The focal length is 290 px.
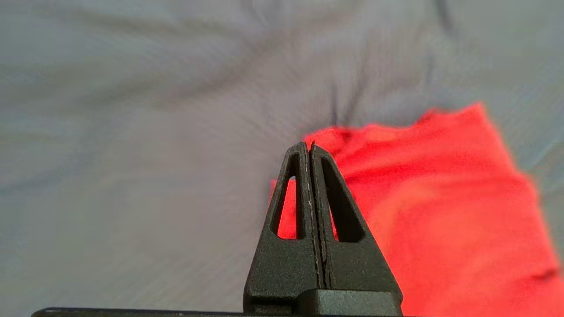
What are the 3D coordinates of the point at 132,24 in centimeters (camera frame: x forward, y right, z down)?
(24.2, -12.6, -11.7)

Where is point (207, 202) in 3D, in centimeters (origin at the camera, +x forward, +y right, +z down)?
(22.7, -5.9, 3.2)

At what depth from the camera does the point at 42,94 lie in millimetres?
218

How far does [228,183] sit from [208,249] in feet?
0.17

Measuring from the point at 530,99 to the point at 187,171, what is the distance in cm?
37.2

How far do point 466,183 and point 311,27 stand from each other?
20.6cm

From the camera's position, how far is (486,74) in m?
0.31

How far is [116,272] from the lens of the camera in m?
0.20

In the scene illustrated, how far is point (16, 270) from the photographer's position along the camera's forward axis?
19.2 centimetres

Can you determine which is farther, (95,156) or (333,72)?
(333,72)

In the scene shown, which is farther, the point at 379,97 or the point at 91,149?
the point at 379,97

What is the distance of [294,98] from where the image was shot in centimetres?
26.0

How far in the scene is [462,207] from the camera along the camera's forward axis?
252 mm

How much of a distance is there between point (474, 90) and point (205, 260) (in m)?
0.32

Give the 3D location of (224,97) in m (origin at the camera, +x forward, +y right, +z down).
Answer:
(0.247, -0.049, -0.055)

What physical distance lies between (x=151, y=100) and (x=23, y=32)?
0.352 ft

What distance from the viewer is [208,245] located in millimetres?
222

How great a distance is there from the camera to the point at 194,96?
242mm

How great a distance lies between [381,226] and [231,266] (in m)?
0.13

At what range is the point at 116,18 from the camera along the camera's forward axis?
0.788 ft
